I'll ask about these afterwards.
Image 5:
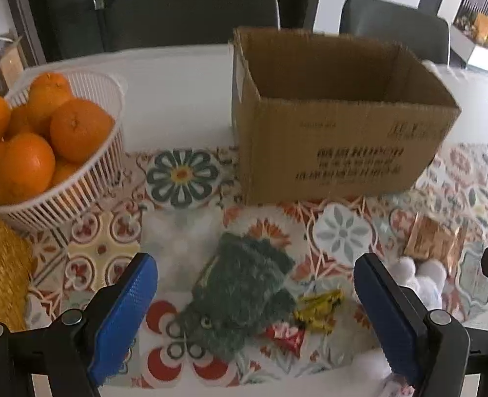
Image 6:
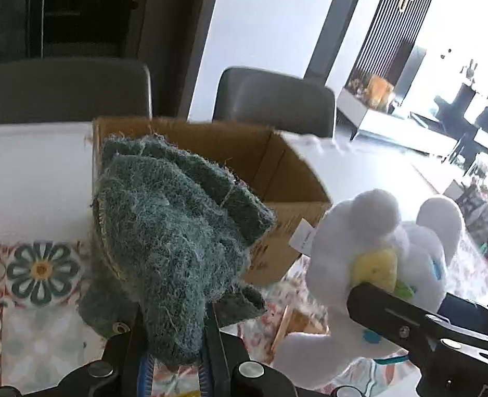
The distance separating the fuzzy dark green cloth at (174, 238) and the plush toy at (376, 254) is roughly 9.9 centimetres.
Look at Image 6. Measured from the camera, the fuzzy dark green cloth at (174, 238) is 10.4 centimetres away.
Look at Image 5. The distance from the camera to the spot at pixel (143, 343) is 26.0 centimetres.
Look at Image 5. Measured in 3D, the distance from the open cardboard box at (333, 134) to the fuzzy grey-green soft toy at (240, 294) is 16.7 centimetres.
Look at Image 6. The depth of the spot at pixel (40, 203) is 38.7 centimetres.
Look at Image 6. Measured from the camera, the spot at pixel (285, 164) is 40.9 centimetres away.
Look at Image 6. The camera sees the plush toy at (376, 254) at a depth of 14.5 centimetres.
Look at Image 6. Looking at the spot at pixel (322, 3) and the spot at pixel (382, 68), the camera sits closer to the spot at pixel (322, 3).
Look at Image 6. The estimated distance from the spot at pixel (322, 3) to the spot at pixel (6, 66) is 146.5 centimetres.
